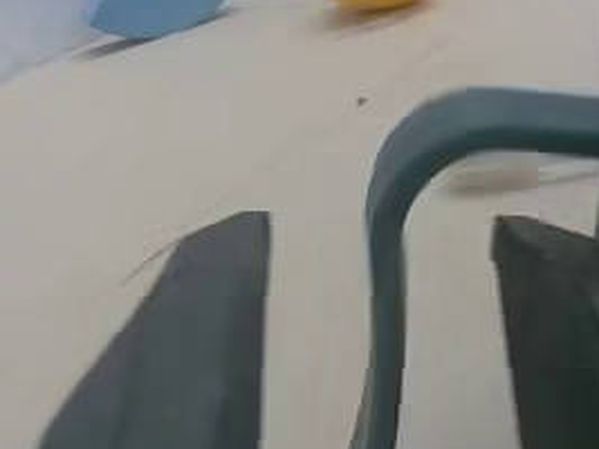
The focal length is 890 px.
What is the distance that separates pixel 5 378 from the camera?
0.303 metres

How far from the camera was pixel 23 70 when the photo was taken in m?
0.823

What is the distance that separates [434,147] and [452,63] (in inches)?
17.99

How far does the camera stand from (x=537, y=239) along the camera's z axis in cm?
9.1

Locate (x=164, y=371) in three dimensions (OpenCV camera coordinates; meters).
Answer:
(-0.010, 0.011, 0.069)

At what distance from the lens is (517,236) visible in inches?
3.73

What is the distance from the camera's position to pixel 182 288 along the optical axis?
7.9 centimetres

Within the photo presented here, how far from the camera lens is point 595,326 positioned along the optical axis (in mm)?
71

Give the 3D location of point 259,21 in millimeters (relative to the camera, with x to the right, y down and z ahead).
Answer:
(-37, -188, 810)

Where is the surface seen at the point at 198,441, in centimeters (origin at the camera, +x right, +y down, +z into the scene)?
(-0.7, 1.5, 6.3)

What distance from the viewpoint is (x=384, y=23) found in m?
0.665

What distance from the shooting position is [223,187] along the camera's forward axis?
0.421 m

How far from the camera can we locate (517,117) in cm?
8.9
